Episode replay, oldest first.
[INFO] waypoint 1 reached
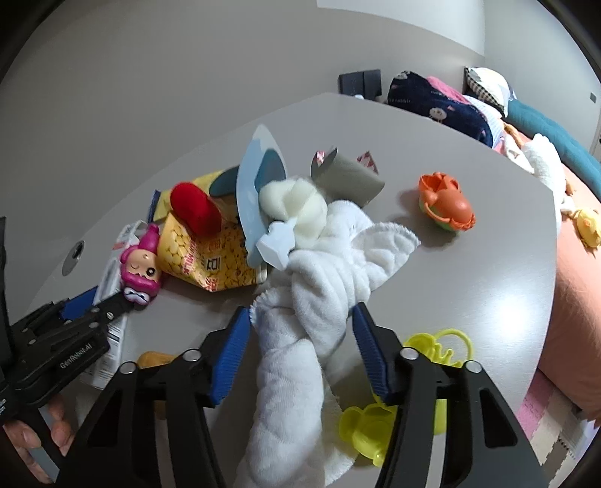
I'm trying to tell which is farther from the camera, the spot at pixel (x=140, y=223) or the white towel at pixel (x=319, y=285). the spot at pixel (x=140, y=223)
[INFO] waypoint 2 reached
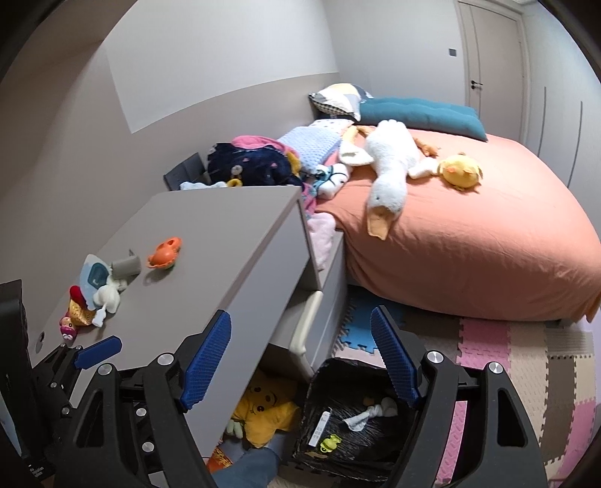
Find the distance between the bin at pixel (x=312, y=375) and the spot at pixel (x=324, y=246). 41.2 centimeters
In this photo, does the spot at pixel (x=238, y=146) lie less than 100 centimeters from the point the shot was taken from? yes
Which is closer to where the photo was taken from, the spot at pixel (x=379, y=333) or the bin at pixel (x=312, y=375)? the spot at pixel (x=379, y=333)
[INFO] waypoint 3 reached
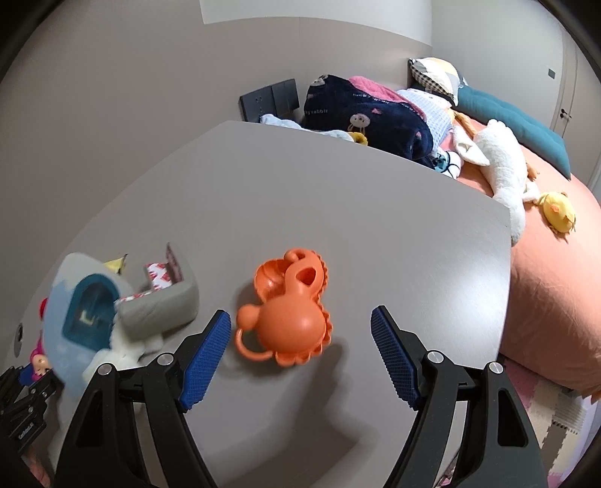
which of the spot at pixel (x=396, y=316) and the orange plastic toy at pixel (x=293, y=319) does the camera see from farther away the spot at pixel (x=396, y=316)
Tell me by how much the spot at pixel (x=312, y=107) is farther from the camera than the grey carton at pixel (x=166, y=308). 32.9 centimeters
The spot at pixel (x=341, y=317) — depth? 14.1 centimeters
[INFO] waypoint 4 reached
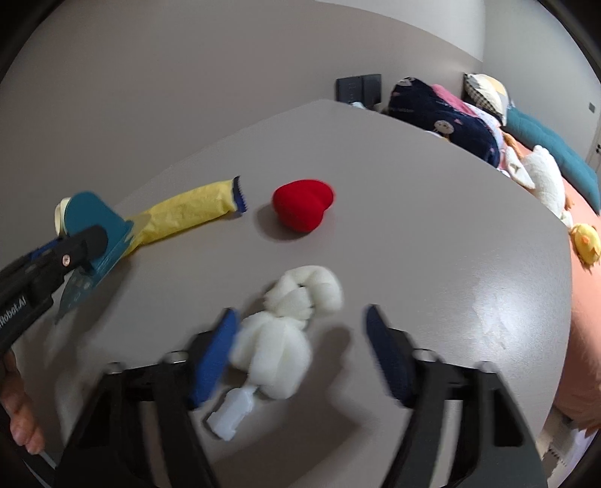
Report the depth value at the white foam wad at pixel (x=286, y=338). 10.3 centimeters
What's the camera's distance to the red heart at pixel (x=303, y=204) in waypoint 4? 16.0 centimeters
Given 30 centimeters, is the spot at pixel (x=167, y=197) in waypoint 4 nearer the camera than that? yes
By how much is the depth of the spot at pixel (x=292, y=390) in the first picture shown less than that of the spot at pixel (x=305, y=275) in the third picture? 6.2 centimeters
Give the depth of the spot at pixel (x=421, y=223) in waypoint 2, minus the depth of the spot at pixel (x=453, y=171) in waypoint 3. 12.7 centimeters
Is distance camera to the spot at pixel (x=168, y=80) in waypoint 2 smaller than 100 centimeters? yes
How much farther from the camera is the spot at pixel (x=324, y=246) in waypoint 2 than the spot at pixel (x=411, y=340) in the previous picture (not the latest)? 62.8 centimeters
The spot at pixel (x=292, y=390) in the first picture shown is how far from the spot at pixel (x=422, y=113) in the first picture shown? 59.6 centimeters
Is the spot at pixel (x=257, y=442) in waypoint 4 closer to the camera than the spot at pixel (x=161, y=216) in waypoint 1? yes
